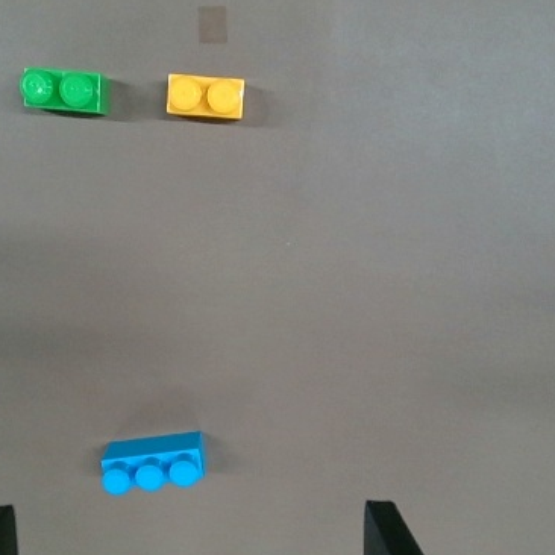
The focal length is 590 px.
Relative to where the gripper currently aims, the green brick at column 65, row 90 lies 12.0 centimetres left and 19.4 centimetres up.
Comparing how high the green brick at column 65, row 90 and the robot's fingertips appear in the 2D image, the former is higher.
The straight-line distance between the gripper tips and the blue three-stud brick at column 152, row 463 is 39.8 centimetres.
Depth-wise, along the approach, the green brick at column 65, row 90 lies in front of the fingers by 31.6 centimetres.
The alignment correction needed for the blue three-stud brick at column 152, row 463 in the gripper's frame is 6.3 centimetres left and 13.0 centimetres down.
